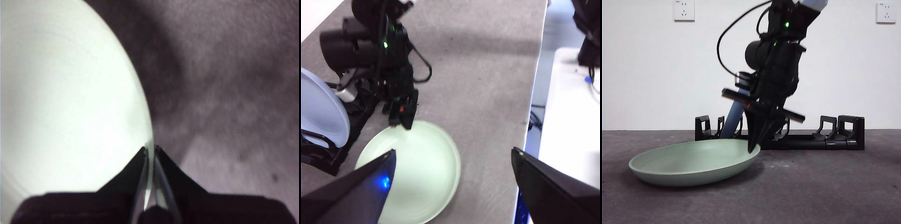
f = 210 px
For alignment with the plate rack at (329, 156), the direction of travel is left.
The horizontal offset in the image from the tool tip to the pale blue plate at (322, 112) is 0.274 metres to the left.
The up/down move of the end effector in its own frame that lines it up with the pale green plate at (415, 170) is 0.185 metres down.
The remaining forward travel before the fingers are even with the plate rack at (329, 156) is 0.281 metres.
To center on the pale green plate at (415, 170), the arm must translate left.
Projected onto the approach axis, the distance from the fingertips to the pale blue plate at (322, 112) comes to 0.309 metres.
